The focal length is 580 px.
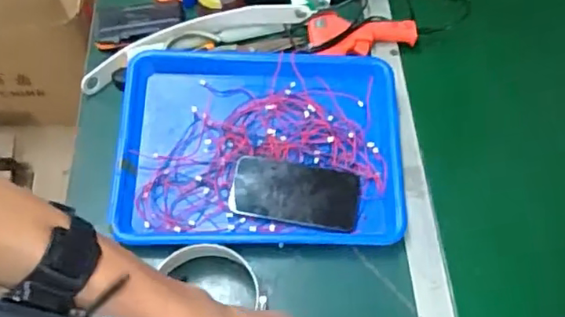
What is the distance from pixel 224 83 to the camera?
73.8cm

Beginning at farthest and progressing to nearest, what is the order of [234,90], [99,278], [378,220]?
1. [234,90]
2. [378,220]
3. [99,278]

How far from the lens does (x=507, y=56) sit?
2.663 feet

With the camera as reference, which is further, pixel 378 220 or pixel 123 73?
pixel 123 73

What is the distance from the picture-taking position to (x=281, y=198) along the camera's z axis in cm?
66.6

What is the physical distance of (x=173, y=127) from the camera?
0.717 metres

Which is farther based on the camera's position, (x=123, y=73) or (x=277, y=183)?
(x=123, y=73)

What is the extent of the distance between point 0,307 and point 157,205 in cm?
30.9

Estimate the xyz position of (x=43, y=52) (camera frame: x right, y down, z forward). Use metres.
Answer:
(-0.543, -0.242, 1.318)

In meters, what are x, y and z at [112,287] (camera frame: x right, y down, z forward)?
(-0.119, 0.090, 0.405)

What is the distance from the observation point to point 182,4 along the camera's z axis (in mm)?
815

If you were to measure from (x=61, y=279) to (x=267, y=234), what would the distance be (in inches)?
11.35

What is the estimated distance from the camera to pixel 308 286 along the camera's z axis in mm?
640

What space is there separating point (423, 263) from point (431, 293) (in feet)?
0.112

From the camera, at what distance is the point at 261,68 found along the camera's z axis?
73.7 centimetres

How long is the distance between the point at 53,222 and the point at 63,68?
3.488 feet

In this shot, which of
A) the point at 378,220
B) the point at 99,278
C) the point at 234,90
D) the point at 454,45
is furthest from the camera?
the point at 454,45

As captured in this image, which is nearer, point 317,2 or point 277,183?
point 277,183

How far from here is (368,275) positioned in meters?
0.641

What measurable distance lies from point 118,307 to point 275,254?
0.860 ft

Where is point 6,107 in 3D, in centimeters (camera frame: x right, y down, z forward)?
(-73.1, -13.4, 153.7)

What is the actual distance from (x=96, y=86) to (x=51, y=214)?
402 mm

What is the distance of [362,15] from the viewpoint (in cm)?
81.3
